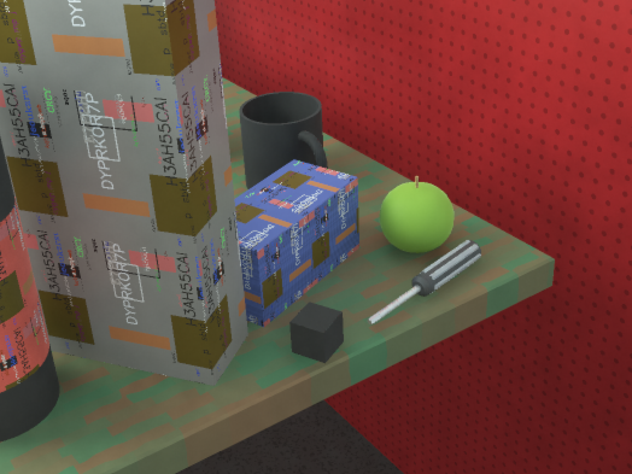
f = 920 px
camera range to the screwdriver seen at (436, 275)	0.73 m
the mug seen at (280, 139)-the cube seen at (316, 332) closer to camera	the cube
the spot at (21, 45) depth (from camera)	0.55 m
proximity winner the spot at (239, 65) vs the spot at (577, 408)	the spot at (577, 408)
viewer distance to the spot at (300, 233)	0.71 m
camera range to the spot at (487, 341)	1.24 m
